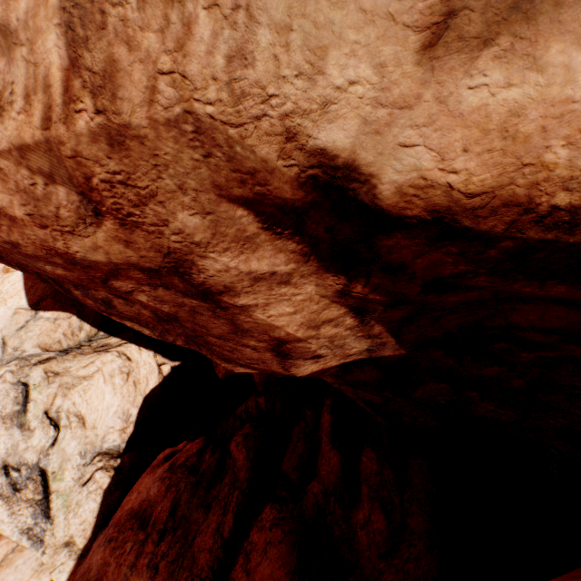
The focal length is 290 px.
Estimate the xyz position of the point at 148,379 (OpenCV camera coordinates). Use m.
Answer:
(-6.14, 3.83, 12.56)

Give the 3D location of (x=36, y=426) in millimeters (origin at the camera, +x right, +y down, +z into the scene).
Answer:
(-8134, 4351, 9312)

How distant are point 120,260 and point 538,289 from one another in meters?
3.44

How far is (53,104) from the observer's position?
1742 mm

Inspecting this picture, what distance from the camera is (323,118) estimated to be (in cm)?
161

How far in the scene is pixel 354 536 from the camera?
648 centimetres

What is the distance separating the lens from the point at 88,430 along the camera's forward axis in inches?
409

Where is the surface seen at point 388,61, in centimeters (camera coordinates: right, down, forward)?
(48, -113, 143)

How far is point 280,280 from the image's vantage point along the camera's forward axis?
2.87 m

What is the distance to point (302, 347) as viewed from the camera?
12.7 ft

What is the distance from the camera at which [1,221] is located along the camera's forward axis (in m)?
2.54

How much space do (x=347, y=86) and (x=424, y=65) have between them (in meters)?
0.37

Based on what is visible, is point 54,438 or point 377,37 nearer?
point 377,37

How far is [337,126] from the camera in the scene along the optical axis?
1.63 m

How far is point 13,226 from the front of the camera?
8.43 ft

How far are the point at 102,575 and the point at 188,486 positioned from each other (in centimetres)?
246

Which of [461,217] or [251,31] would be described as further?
[461,217]

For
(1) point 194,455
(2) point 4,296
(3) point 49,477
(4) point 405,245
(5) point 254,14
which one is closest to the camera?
(5) point 254,14

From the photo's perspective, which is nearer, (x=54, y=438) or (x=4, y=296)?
(x=54, y=438)

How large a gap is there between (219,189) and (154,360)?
12967 mm

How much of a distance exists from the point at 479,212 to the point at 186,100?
70.6 inches

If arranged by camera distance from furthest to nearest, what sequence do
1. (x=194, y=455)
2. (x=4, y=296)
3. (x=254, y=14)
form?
(x=4, y=296) > (x=194, y=455) > (x=254, y=14)

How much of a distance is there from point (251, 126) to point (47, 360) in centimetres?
1272
